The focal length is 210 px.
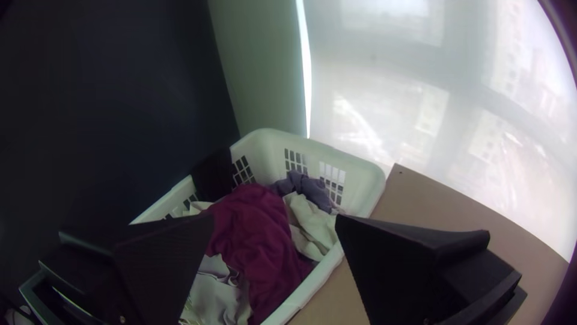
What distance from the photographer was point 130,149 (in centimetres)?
83.6

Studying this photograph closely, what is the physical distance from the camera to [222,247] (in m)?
0.45

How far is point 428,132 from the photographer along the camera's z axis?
494 mm

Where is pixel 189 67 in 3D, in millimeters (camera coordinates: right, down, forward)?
(-430, -504, 912)

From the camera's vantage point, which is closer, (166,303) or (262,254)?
(166,303)

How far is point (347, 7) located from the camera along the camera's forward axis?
17.50 inches

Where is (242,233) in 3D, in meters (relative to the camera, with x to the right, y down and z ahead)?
(-0.071, 0.153, 0.451)

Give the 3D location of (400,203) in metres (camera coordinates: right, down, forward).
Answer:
(0.254, 0.075, 0.356)

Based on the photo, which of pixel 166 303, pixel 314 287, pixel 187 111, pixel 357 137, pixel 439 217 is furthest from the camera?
pixel 187 111

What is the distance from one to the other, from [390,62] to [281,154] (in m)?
0.43

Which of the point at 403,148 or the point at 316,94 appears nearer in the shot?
the point at 403,148

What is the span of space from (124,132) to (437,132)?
123.2 centimetres

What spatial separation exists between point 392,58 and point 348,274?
1.802 feet

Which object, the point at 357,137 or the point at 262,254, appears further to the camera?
the point at 357,137

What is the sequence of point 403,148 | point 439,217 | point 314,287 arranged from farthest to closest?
point 403,148 > point 439,217 > point 314,287

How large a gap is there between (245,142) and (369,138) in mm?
427

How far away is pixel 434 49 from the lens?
34.9cm

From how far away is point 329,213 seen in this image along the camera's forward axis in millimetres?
506

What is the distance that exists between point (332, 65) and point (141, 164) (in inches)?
38.38

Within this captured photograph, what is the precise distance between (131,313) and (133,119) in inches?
39.82

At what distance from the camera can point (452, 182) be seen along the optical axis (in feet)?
1.64

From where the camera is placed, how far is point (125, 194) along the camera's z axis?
88.2cm

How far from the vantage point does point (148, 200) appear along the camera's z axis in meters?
1.00
